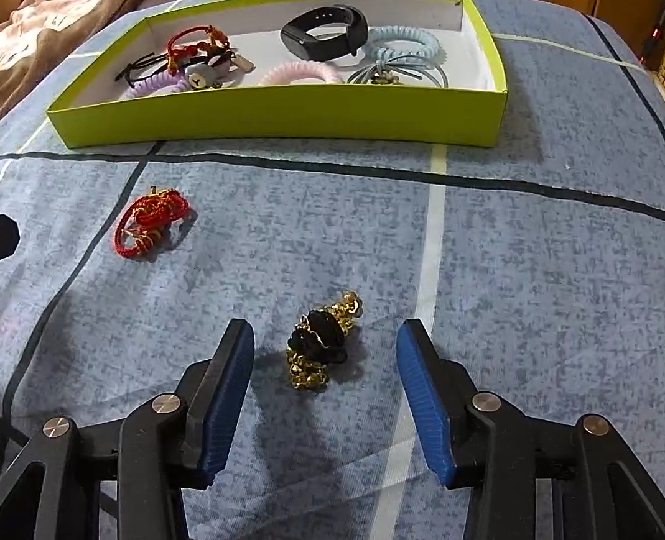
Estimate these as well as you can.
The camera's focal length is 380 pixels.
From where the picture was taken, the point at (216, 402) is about 81 mm away.
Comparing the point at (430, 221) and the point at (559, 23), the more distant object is the point at (559, 23).
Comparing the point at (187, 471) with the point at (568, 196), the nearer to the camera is the point at (187, 471).
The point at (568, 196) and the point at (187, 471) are 177 mm apart.
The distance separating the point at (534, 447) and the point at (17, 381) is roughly 191 mm.
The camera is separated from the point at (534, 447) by 65 mm.
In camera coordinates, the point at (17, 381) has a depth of 123 mm.
